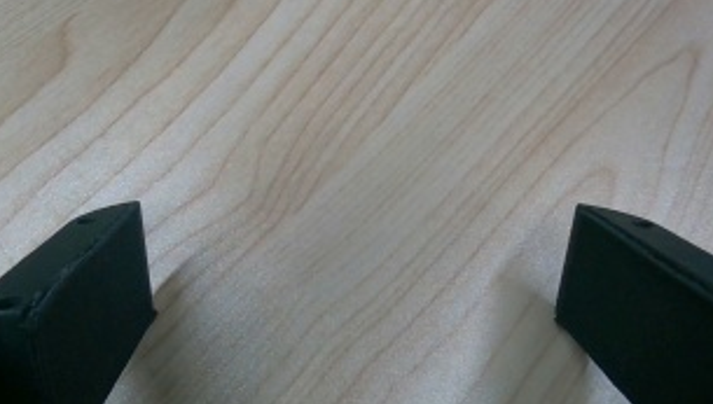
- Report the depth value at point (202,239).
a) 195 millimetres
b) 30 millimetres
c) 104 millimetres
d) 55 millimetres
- c
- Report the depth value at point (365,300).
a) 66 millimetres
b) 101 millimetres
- b
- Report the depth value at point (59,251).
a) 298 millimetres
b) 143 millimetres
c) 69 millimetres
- c
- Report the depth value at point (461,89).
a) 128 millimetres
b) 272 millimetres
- a
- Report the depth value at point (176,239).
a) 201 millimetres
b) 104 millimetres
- b
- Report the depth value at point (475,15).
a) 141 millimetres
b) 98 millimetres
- a
